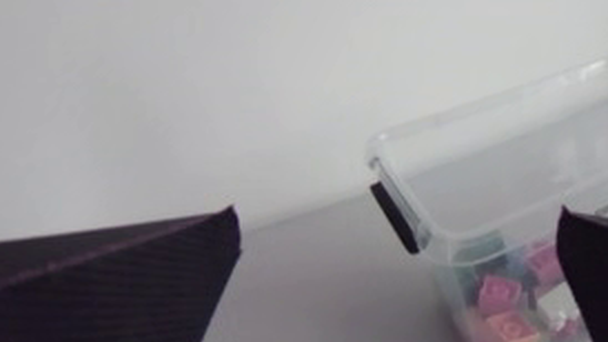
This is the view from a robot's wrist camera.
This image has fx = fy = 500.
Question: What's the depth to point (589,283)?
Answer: 3.3 inches

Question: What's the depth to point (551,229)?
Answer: 10.3 inches

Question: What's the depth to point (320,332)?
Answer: 19.2 inches

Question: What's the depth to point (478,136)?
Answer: 16.8 inches

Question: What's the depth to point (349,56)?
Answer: 25.5 inches

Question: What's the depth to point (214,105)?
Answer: 25.4 inches

